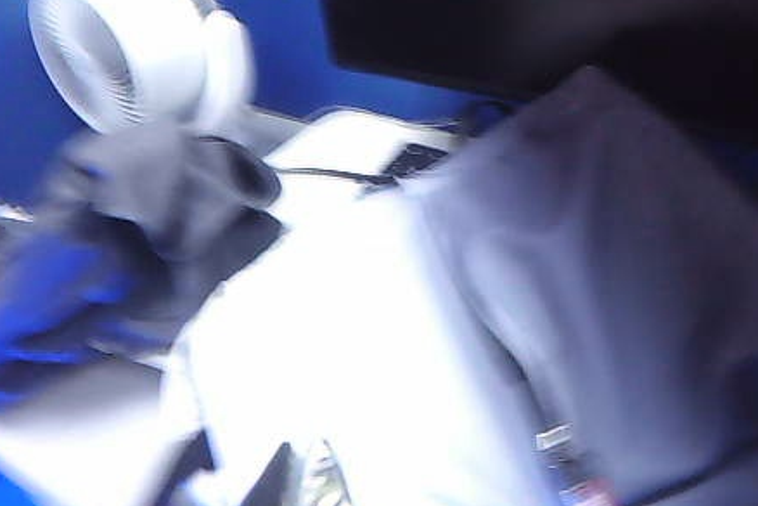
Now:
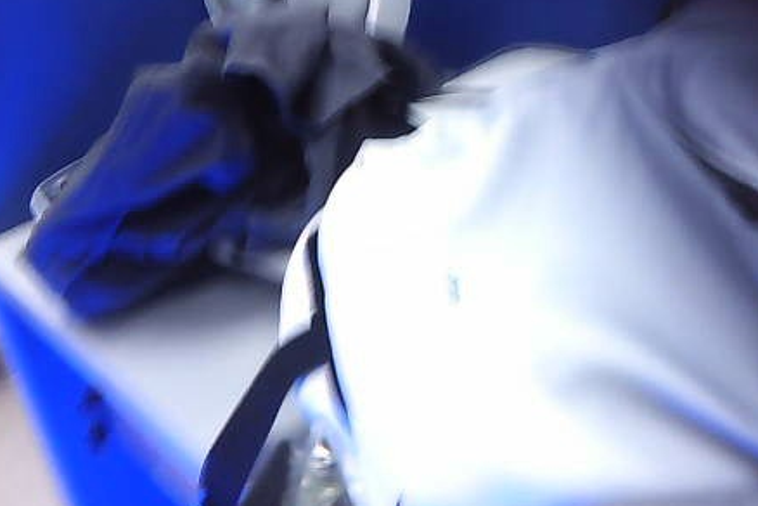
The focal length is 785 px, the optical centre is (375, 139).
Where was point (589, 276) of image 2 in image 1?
[406, 406]
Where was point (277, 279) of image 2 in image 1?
[156, 367]
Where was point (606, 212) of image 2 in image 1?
[416, 349]
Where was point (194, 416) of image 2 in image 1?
[97, 496]
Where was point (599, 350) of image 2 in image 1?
[414, 468]
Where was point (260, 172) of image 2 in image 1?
[137, 284]
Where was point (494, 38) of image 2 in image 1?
[320, 90]
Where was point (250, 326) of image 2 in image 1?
[134, 403]
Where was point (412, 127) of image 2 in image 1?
[264, 234]
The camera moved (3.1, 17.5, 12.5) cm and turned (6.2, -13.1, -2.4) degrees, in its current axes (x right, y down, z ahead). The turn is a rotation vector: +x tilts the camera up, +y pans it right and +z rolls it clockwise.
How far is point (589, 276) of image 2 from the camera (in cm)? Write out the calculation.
Same point in image 1: (406, 406)
Lens distortion: small
With the camera's turn undone = (406, 406) rotated by (-6.2, 13.1, 2.4) degrees = (582, 522)
Parallax in y = 522 − 276 = 246 px
Pixels from centre = 522 − 139 = 383 px
Depth = (focal length × move down − pixels from centre × move ahead) / parallax = (785 × 17.5 − 383 × 12.5) / 246 = (13737.5 − 4787.5) / 246 = 8950 / 246 = 36.4 cm
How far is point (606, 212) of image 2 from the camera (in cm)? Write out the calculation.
Same point in image 1: (416, 349)
Lens distortion: small
With the camera's turn undone = (416, 349) rotated by (-6.2, 13.1, 2.4) degrees = (595, 459)
Parallax in y = 459 − 212 = 247 px
Pixels from centre = 459 − 139 = 320 px
Depth = (focal length × move down − pixels from centre × move ahead) / parallax = (785 × 17.5 − 320 × 12.5) / 247 = (13737.5 − 4000) / 247 = 9737.5 / 247 = 39.4 cm
